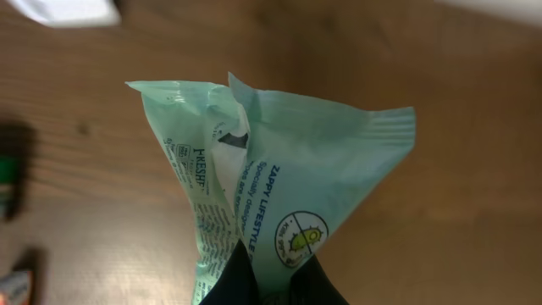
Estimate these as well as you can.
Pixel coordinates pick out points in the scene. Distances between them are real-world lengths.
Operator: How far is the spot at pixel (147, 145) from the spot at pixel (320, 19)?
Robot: 28.9 cm.
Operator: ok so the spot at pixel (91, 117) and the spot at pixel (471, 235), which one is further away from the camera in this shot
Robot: The spot at pixel (471, 235).
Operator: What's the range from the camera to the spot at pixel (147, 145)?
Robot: 34.2 cm.
